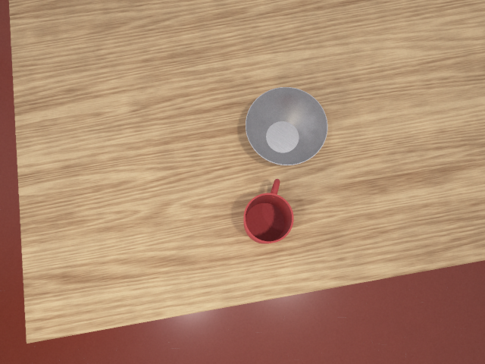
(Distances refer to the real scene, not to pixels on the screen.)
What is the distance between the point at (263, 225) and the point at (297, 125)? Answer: 219 mm
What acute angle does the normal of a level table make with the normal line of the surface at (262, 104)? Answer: 64°
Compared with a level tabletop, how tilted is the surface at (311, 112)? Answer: 61°
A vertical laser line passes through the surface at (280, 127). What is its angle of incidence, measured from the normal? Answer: 0°
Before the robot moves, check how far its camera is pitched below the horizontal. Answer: 79°
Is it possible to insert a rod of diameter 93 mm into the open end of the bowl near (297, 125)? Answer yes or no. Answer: yes
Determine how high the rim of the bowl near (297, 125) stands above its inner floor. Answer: 69 mm
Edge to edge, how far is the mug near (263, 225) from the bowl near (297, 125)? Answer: 26 mm
